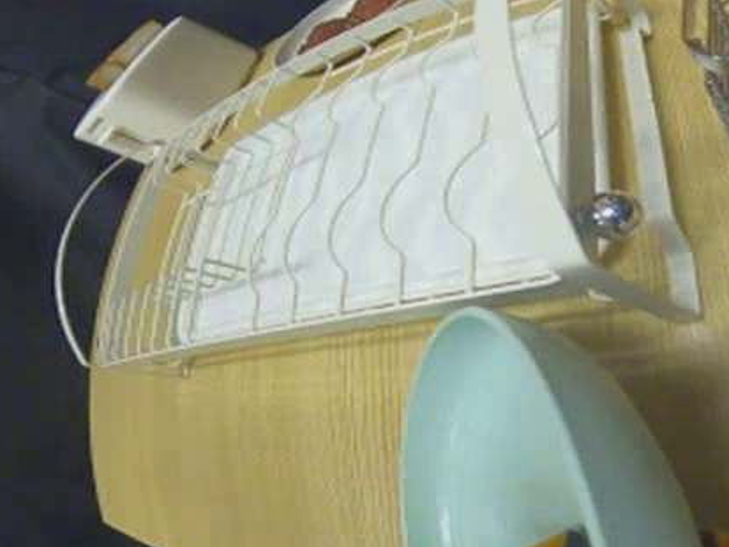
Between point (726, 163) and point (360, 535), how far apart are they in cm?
27.5

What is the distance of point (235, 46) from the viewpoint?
66.0 cm

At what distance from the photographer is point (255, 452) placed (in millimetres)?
368

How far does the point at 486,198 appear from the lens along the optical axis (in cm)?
29.8

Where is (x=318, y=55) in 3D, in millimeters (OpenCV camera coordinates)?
(-49, -180, 403)

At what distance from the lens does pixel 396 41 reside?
440mm

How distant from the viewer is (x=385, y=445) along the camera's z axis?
286 mm

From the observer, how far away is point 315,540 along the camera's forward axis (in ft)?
0.990

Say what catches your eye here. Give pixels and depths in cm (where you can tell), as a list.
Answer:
- plate [535, 464]
- dish rack [359, 182]: 37.7 cm

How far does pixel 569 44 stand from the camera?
207 millimetres

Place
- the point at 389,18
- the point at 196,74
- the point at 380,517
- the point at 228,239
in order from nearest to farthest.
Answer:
the point at 380,517 → the point at 389,18 → the point at 228,239 → the point at 196,74

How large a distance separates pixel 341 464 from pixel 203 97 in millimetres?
501

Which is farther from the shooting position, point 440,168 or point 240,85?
point 240,85

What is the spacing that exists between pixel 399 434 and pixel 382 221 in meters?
0.142

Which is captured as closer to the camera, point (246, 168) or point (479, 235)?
point (479, 235)

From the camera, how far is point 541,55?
323 millimetres

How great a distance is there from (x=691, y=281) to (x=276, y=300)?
0.913ft

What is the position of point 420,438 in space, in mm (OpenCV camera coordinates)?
(20, 75, 225)
